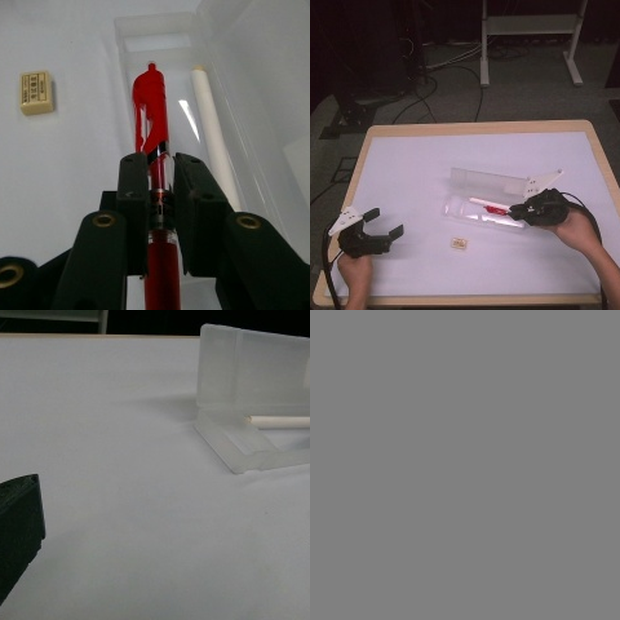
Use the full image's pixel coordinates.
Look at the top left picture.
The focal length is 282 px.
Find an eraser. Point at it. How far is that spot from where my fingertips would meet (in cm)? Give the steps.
Where the fingertips would meet: pixel (153, 171), depth ≈ 11.2 cm
Eraser: pixel (35, 92), depth ≈ 21.1 cm
Forward = object depth - fingertip depth = 21.1 - 11.2 = 9.9 cm
Right of the fingertips ≈ -8.1 cm
Down from the fingertips ≈ -5.4 cm
Total distance = √(forward² + right² + down²) = √(9.9² + (-8.1)² + (-5.4)²) = 13.9 cm
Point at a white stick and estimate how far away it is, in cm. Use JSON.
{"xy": [210, 129], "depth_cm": 20.0}
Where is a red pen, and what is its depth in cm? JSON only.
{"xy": [150, 110], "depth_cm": 10.7}
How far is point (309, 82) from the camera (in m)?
0.15
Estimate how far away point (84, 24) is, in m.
0.26
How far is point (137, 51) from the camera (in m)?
0.25
